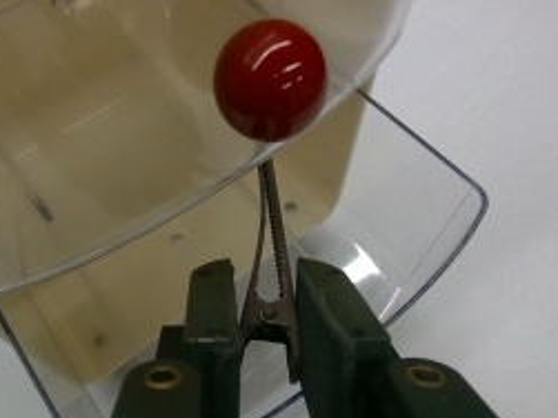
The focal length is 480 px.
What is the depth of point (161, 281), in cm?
19.4
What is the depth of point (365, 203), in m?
0.218
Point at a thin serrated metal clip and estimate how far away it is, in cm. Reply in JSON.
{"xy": [270, 312], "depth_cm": 10.2}
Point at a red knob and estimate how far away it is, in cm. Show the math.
Position in the image: (270, 76)
Edges: (214, 80), (327, 80)
Span in the image = 327 − 214 = 113 px
True span ≈ 1.7 cm
Depth = focal length × true span / span in the image = 480 × 1.7 / 113 = 7.2 cm
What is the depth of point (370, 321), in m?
0.081
